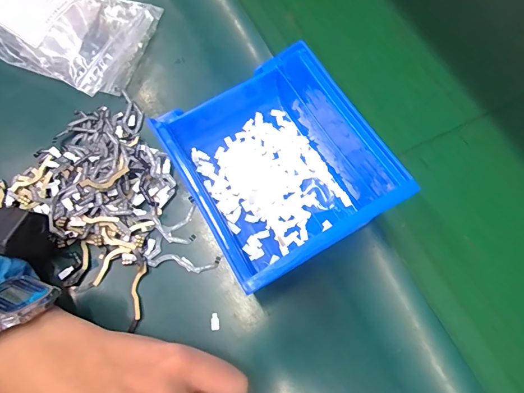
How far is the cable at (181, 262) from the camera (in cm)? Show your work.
Edge pixels: (147, 262), (218, 265)
Real span: about 5.0 cm
Span in the image = sqrt((218 - 147)^2 + (265 - 262)^2) = 71 px
Focal length: about 370 px
Distance from the camera = focal length * real span / span in the image = 370 * 5.0 / 71 = 26.1 cm
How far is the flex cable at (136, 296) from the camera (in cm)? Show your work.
Edge pixels: (141, 262), (132, 333)
Real span: about 4.9 cm
Span in the image = sqrt((141 - 132)^2 + (333 - 262)^2) = 72 px
Distance from the camera = focal length * real span / span in the image = 370 * 4.9 / 72 = 25.2 cm
